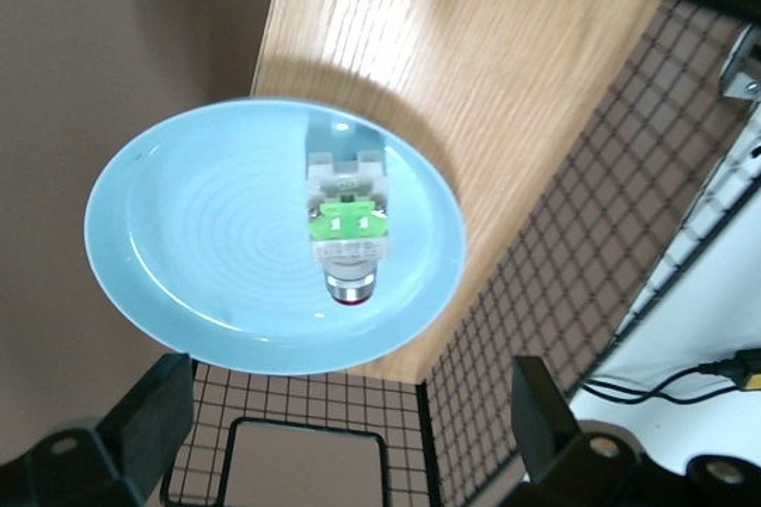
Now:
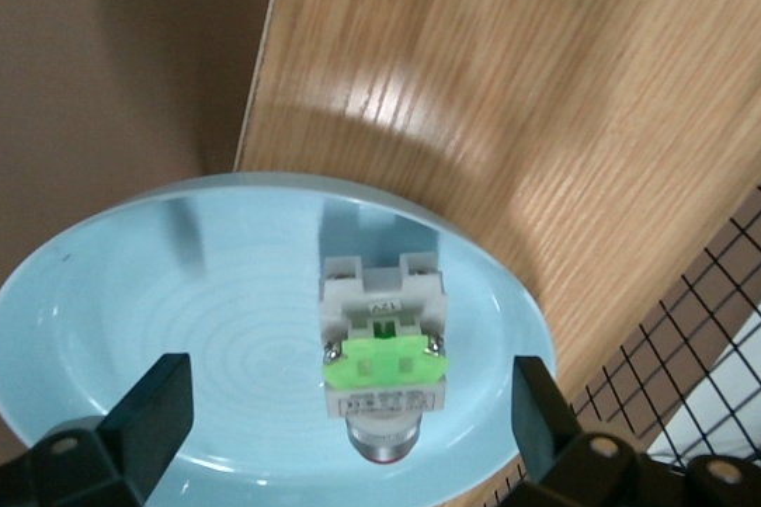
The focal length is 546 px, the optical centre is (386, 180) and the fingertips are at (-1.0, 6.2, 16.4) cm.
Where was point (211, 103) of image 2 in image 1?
[220, 64]
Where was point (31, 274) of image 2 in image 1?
[116, 169]
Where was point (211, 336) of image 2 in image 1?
[231, 218]
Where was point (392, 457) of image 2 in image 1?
[357, 298]
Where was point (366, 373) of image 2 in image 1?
[336, 228]
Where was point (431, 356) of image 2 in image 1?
[378, 216]
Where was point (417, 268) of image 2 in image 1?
[368, 159]
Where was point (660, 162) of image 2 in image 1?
[527, 92]
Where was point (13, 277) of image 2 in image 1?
[105, 171]
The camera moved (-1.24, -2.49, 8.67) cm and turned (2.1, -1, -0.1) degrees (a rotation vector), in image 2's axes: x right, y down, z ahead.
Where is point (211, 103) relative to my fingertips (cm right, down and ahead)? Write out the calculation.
In image 1: (220, 64)
Lens distortion: small
Corrected for the turn = (220, 64) rotated by (-2.1, 1, 0.1) degrees = (232, 85)
Shift in x = 232 - 211 = 21 px
Pixels from centre = 232 - 386 = -154 px
Depth = (focal length · move right - pixels from centre · move ahead) / shift = (546 · (-1.24) - (-154) · 8.67) / 21 = (-677.04 - (-1335.18)) / 21 = 658.14 / 21 = 31.3 cm
Right of the camera = (x - centre x) · depth / focal length = (211 - 386) · 31.3 / 546 = -10.0 cm
Down from the camera = (y - centre y) · depth / focal length = (103 - 180) · 31.3 / 546 = -4.4 cm
Offset = (right, down, depth) - fingertips = (-10.0, -4.4, 31.3) - (-1.0, 6.2, 16.4) = (-9.0, -10.6, 14.9) cm
Would the fingertips close on that exact spot? no
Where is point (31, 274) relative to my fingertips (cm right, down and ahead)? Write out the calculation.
In image 1: (116, 169)
Lens distortion: small
Corrected for the turn = (116, 169) rotated by (-2.1, 1, 0.1) degrees = (128, 189)
Shift in x = 128 - 31 = 97 px
Pixels from centre = 128 - 386 = -258 px
Depth = (focal length · move right - pixels from centre · move ahead) / shift = (546 · (-1.24) - (-258) · 8.67) / 97 = (-677.04 - (-2236.86)) / 97 = 1559.82 / 97 = 16.1 cm
Right of the camera = (x - centre x) · depth / focal length = (31 - 386) · 16.1 / 546 = -10.5 cm
Down from the camera = (y - centre y) · depth / focal length = (274 - 180) · 16.1 / 546 = 2.8 cm
Offset = (right, down, depth) - fingertips = (-10.5, 2.8, 16.1) - (-1.0, 6.2, 16.4) = (-9.5, -3.4, -0.3) cm
Would the fingertips close on that exact spot? no
